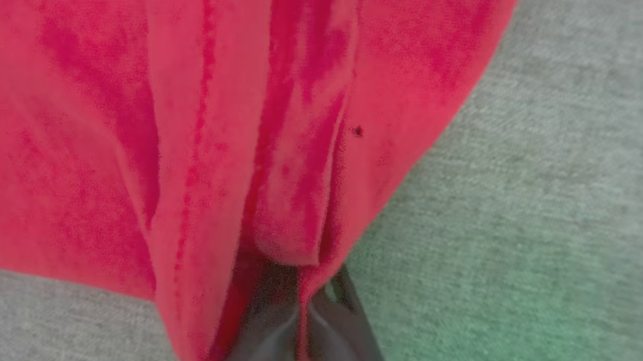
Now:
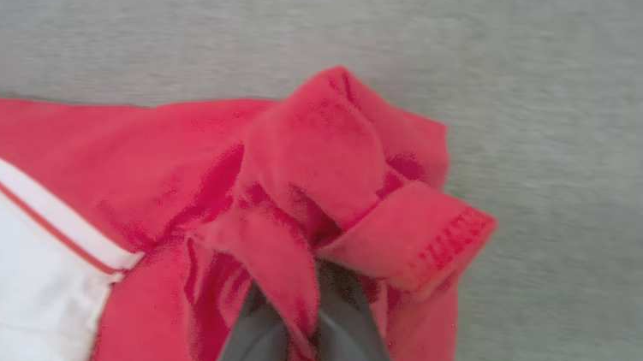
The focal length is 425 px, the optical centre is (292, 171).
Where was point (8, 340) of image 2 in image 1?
out of view
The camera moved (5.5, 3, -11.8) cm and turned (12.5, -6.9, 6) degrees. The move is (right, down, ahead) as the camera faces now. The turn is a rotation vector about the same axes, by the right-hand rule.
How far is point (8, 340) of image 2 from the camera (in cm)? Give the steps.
Match in image 1: out of view, so can't triangulate
Estimated depth ≈ 19.7 cm
